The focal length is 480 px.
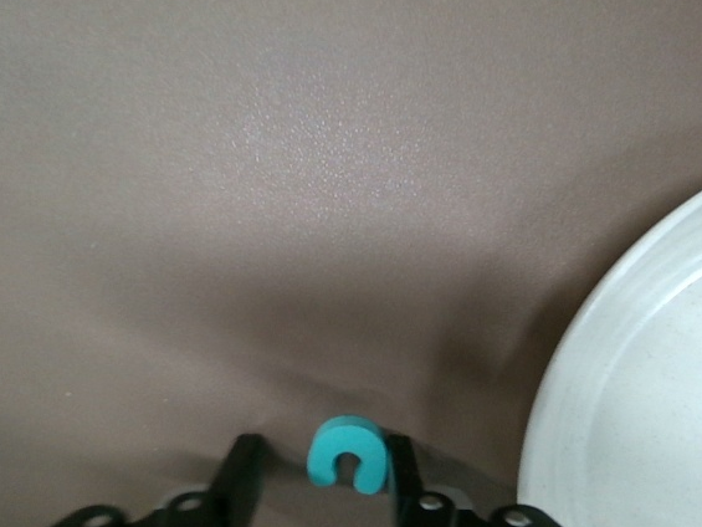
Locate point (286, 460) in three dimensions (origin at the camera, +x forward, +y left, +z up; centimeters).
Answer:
(15.3, 2.1, -6.4)

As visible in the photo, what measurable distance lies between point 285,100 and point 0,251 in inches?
3.94

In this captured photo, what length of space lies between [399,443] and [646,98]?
129 millimetres

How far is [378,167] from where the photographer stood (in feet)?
0.48

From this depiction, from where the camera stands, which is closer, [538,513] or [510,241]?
[538,513]

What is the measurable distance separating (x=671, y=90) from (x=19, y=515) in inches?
9.67

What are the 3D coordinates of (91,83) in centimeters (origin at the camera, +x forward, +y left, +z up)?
(14.5, 7.8, 5.4)

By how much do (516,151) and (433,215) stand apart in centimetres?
3.2

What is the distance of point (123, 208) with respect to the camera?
0.15 metres

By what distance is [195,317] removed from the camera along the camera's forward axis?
15.0 centimetres

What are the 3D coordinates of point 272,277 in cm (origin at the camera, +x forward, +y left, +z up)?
(14.9, 2.4, -0.4)

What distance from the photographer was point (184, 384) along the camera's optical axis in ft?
0.50

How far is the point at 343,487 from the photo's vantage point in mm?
153

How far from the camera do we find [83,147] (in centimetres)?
14.6

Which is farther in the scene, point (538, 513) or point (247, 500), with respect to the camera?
point (247, 500)

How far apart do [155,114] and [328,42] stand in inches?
2.20

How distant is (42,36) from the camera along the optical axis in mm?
144

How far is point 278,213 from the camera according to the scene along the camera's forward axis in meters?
0.15

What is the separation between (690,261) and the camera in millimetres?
140

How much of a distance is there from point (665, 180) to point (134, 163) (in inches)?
6.36
